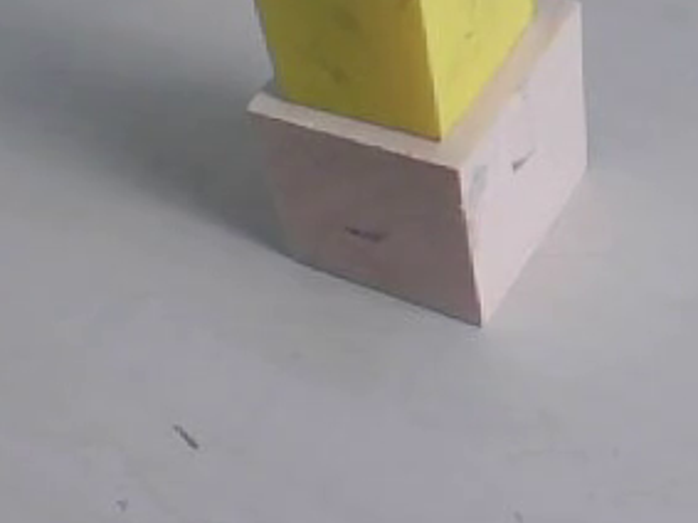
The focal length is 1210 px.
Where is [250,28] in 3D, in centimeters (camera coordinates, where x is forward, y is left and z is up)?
(55.8, 4.5, 10.7)

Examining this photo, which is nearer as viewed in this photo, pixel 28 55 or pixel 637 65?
pixel 637 65

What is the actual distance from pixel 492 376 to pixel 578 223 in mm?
71

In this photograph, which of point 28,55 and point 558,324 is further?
point 28,55

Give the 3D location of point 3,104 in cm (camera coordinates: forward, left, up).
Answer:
(55.9, 16.2, 7.4)

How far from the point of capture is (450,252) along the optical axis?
1.300ft

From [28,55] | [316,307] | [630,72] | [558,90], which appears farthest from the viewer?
[28,55]

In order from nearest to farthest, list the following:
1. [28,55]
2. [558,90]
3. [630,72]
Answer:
1. [558,90]
2. [630,72]
3. [28,55]

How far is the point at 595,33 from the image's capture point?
1.676ft

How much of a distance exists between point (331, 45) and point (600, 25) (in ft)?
0.602

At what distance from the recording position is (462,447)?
397 mm

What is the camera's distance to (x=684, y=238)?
0.436 metres

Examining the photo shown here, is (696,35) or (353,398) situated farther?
(696,35)

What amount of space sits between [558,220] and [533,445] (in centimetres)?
9.3

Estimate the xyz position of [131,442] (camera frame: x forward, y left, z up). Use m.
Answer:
(0.421, 0.076, -0.064)

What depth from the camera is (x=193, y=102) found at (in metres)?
0.533

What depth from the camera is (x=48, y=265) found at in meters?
0.485

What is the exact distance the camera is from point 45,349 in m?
0.456

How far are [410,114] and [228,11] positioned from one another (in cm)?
22.5

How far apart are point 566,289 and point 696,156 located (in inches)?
2.90

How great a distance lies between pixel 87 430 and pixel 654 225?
0.211 m

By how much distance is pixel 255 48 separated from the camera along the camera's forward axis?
54.8 cm

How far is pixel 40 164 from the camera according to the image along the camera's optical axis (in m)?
0.527
